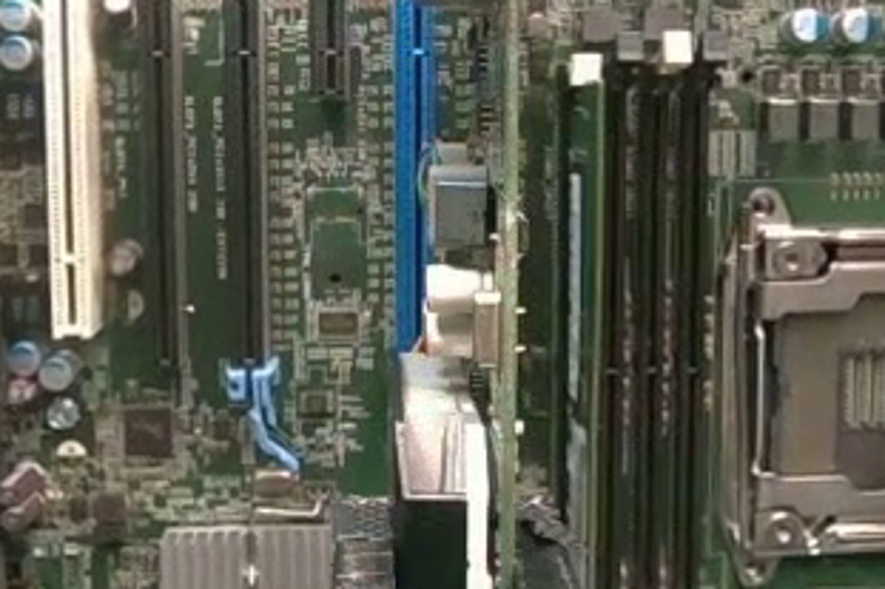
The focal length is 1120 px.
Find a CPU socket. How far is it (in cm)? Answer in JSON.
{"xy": [863, 359], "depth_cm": 28.4}
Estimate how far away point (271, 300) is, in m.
0.278
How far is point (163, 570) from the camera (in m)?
0.276
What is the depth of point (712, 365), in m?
0.282
